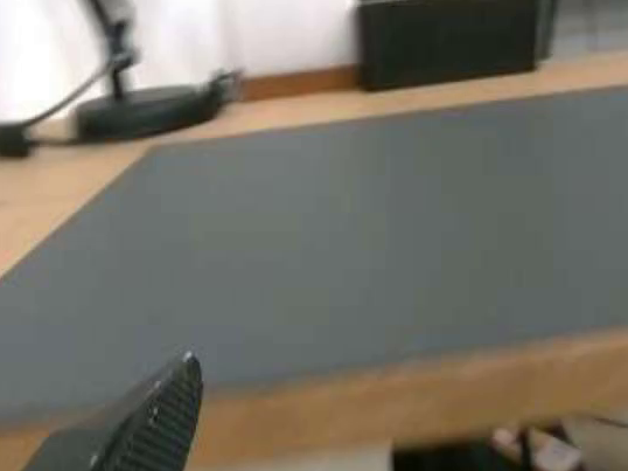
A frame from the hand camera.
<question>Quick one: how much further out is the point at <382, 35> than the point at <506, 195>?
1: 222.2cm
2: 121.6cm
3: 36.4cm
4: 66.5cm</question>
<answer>3</answer>
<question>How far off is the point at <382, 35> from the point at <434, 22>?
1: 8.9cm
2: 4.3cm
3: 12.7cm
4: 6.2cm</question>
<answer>4</answer>
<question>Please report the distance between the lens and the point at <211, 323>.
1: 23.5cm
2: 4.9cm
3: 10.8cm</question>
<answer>1</answer>
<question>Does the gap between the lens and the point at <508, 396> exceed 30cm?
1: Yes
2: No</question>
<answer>2</answer>
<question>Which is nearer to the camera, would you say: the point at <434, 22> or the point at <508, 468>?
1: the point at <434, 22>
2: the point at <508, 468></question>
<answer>1</answer>
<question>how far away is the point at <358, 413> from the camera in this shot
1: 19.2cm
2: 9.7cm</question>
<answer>1</answer>
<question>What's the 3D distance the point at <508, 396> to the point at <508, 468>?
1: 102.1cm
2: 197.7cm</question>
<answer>1</answer>
